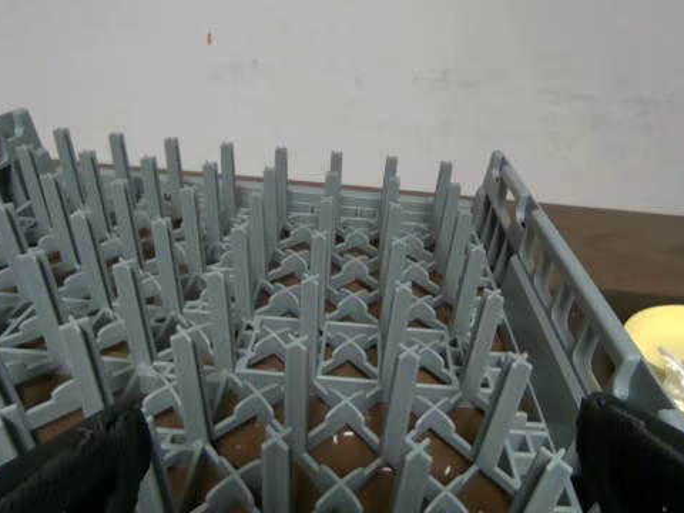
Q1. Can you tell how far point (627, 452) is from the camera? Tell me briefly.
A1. About 0.077 metres.

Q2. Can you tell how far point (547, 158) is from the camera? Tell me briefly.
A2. About 0.587 metres.

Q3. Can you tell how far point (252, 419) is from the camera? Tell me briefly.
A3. About 0.289 metres.

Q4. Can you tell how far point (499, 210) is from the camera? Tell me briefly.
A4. About 0.427 metres.

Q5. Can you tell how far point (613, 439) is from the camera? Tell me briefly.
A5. About 0.081 metres.

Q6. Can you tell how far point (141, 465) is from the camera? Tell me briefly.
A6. About 0.095 metres.

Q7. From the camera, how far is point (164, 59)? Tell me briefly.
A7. The depth is 0.557 metres.

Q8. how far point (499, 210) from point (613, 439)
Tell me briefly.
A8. Roughly 0.368 metres in a straight line.

